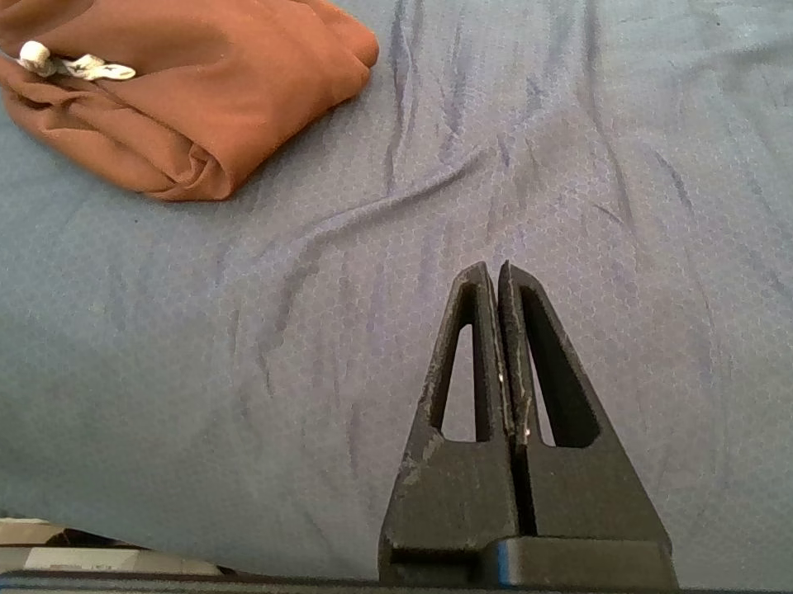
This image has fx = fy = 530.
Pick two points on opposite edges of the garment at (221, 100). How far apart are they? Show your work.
True span: about 22.8 cm
Opposite edges: (3, 100), (346, 100)
Apparent span = 346 - 3 = 343 px
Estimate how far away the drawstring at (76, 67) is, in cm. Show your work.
True span: about 6.7 cm
Opposite edges: (20, 54), (125, 79)
Apparent span = sqrt((125 - 20)^2 + (79 - 54)^2) = 108 px
Distance from the camera = focal length * true span / apparent span = 530 * 6.7 / 108 = 32.9 cm
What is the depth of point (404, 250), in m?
0.303
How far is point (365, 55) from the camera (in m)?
0.381
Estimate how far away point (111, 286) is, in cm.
30.2
